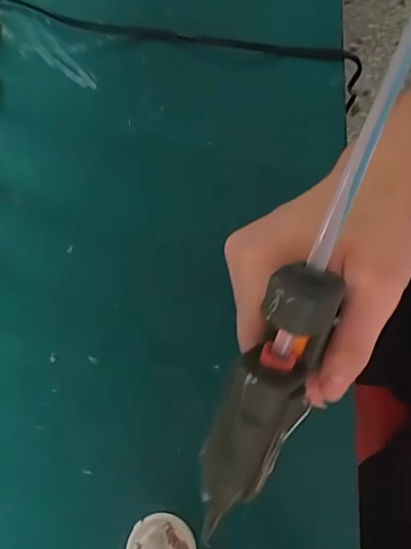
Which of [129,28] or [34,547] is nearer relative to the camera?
[34,547]

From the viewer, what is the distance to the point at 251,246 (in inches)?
7.89

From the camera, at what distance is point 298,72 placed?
0.307m

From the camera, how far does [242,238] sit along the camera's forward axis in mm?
214

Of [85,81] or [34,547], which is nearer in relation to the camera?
[34,547]

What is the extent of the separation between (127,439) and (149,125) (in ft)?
0.663

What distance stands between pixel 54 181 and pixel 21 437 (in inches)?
6.38

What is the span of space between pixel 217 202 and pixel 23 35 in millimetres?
189

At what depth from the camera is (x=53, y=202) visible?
1.030 feet

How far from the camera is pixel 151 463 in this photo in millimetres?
279

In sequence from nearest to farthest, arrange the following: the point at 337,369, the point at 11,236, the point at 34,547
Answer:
the point at 337,369
the point at 34,547
the point at 11,236

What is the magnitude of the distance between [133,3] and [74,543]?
0.354 m

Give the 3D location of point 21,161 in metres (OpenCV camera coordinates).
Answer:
(-0.122, -0.078, 0.322)

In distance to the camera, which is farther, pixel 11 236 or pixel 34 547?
pixel 11 236

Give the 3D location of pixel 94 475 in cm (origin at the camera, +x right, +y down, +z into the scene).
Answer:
(-6.3, 11.7, 28.2)

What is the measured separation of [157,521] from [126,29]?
1.044 ft

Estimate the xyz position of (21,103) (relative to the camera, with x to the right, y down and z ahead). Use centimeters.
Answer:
(-12.6, -12.1, 33.0)

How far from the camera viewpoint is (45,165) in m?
0.320

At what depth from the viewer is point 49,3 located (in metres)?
0.337

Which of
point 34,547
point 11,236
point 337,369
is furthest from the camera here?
point 11,236

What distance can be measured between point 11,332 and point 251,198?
0.174 m

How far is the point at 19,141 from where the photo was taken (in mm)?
325

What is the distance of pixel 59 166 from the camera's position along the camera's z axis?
318mm
